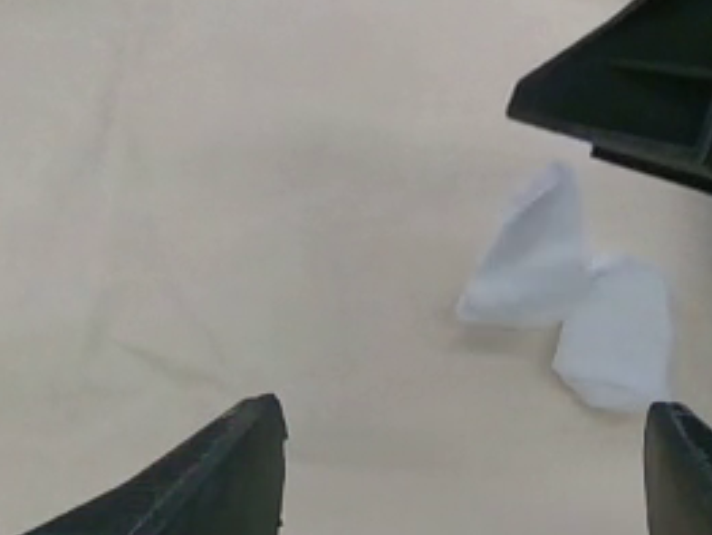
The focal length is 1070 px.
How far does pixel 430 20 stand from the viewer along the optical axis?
20.61 inches

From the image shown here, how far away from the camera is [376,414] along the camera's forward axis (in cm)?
42.4

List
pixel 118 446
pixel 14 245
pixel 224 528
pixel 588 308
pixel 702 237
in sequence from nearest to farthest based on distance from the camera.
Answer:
pixel 224 528, pixel 118 446, pixel 14 245, pixel 588 308, pixel 702 237

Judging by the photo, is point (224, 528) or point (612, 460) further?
point (612, 460)

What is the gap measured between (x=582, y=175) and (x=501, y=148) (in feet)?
0.136

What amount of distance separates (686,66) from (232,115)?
23.8 centimetres

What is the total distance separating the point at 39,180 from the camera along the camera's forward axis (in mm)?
441

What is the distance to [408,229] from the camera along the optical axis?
466mm

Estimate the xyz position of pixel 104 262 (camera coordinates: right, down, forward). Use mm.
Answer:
(-96, -2, 430)

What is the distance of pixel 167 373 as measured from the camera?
0.415 m

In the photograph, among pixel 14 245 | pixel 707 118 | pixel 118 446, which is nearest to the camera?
pixel 707 118

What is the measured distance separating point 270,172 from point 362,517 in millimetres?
153

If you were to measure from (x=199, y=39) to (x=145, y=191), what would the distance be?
0.082 m

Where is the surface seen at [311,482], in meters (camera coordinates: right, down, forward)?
(-0.016, 0.081, 0.406)

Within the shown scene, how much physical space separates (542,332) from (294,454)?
0.396 ft

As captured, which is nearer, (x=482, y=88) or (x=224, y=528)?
(x=224, y=528)

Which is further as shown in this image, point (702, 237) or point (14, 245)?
point (702, 237)

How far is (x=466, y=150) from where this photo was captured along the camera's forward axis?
491mm

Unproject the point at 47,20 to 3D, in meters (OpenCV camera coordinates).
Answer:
(-0.129, -0.105, 0.475)

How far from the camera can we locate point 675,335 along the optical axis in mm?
471

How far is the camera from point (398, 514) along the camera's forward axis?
0.407m

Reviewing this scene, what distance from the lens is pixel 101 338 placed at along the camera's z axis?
0.416 meters

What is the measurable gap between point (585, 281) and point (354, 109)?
0.428 feet
